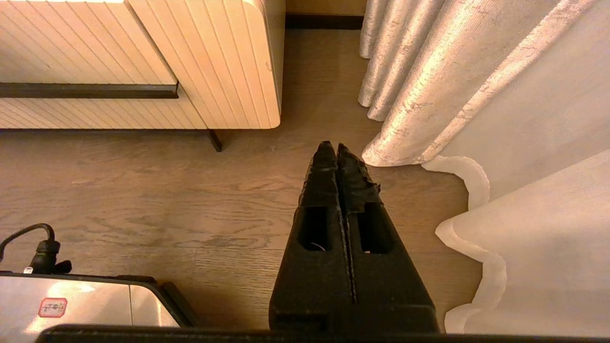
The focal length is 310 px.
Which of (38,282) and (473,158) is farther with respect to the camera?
(473,158)

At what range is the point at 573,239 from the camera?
37.7 cm

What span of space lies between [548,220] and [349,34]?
2.233 ft

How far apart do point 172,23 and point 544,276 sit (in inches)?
24.18

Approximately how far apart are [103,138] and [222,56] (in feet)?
1.66

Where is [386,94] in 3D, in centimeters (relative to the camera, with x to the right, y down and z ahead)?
(15.5, -15.5, 60.1)

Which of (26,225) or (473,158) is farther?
(26,225)

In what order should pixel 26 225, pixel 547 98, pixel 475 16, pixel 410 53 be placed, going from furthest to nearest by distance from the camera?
1. pixel 26 225
2. pixel 410 53
3. pixel 547 98
4. pixel 475 16

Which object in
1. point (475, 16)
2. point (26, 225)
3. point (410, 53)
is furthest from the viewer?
point (26, 225)

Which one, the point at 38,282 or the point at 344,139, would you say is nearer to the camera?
the point at 38,282

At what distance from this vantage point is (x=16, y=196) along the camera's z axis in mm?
697

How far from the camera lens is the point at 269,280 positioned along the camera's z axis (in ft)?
2.02

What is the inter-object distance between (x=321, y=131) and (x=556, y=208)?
1.577ft

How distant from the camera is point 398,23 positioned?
1.627ft

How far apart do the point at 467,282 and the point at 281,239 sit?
0.40 meters

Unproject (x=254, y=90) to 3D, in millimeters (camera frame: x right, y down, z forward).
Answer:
(-82, -130, 482)

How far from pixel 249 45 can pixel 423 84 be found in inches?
9.05

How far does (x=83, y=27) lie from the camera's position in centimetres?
36.5

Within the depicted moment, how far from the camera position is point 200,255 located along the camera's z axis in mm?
636

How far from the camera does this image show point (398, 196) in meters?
0.70

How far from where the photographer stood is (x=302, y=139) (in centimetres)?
74.1

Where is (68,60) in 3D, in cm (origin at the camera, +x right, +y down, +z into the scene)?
(-32.5, -15.3, 41.3)

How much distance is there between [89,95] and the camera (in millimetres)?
454
